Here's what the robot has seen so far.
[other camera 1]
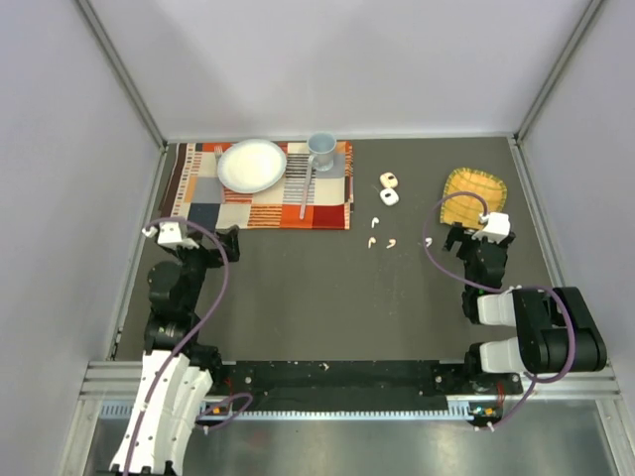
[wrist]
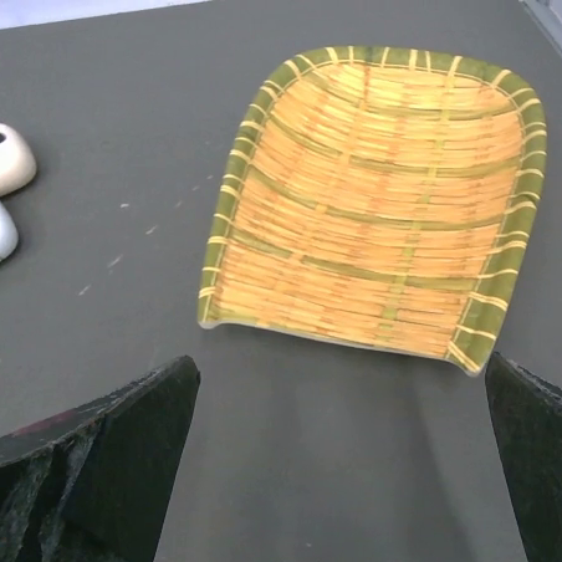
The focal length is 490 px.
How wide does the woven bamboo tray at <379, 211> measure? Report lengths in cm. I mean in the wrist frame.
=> Roughly 15.7 centimeters.
